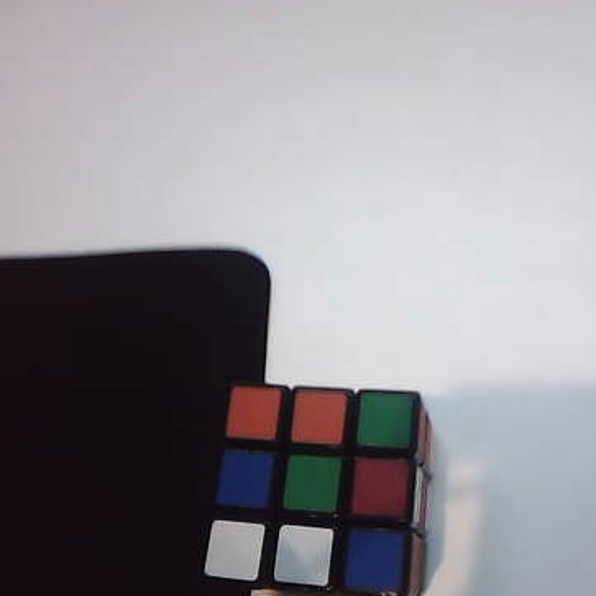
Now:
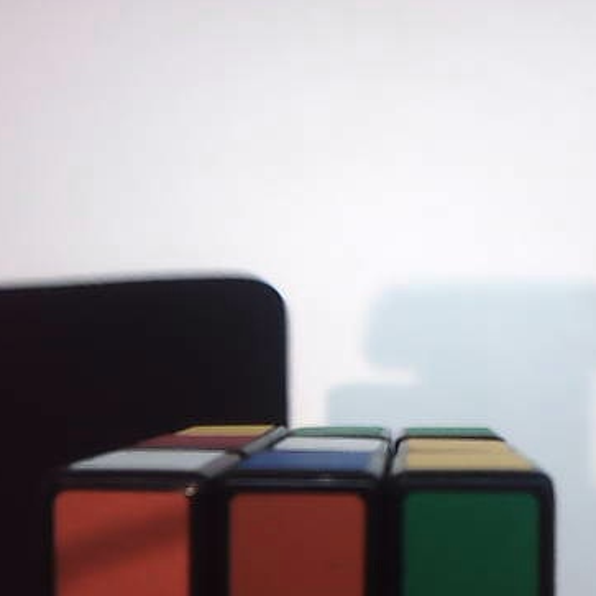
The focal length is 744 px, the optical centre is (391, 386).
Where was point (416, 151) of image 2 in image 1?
[388, 150]
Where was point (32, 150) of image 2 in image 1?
[72, 150]
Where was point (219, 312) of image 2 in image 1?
[216, 280]
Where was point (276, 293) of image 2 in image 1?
[264, 265]
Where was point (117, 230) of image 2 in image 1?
[137, 214]
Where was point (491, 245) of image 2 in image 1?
[450, 226]
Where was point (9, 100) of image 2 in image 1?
[57, 111]
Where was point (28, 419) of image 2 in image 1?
[52, 367]
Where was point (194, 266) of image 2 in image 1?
[198, 243]
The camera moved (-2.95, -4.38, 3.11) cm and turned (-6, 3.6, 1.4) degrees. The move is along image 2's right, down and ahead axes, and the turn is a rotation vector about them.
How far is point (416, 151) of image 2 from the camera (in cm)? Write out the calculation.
Same point in image 1: (388, 150)
Lens distortion: small
With the camera's turn undone = (388, 150) rotated by (6, -3.6, -1.4) degrees = (333, 61)
Parallax in y = 61 - 151 = -90 px
Pixels from centre = 61 - 386 = -325 px
Depth = (focal length * move down - pixels from centre * move ahead) / parallax = (744 * (-4.38) - (-325) * 3.11) / (-90) = (-3258.72 - (-1010.75)) / (-90) = -2247.97 / (-90) = 25.0 cm
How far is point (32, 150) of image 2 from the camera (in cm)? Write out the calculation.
Same point in image 1: (72, 150)
Lens distortion: small
With the camera's turn undone = (72, 150) rotated by (6, -3.6, -1.4) degrees = (-7, 61)
Parallax in y = 61 - 150 = -89 px
Pixels from centre = 61 - 386 = -325 px
Depth = (focal length * move down - pixels from centre * move ahead) / parallax = (744 * (-4.38) - (-325) * 3.11) / (-89) = (-3258.72 - (-1010.75)) / (-89) = -2247.97 / (-89) = 25.3 cm
